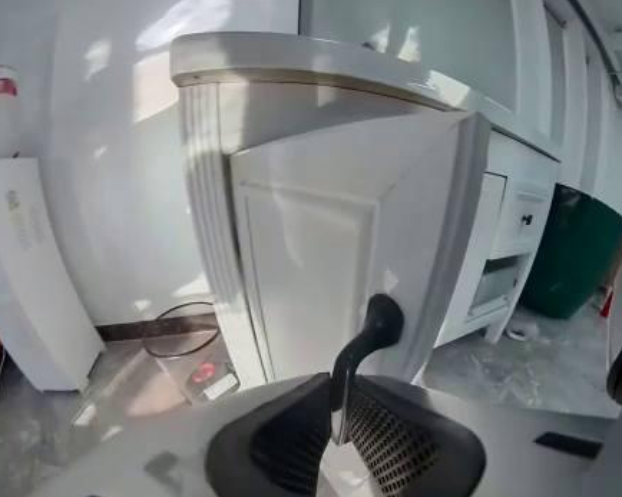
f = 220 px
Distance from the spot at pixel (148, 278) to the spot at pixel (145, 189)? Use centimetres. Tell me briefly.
approx 33.4 centimeters

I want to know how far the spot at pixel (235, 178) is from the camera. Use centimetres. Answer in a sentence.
The camera is 26.6 centimeters from the spot at pixel (235, 178).

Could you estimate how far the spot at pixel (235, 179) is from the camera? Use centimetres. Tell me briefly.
About 26.5 centimeters.

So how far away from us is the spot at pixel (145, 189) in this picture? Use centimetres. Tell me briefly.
Around 64.6 centimeters.

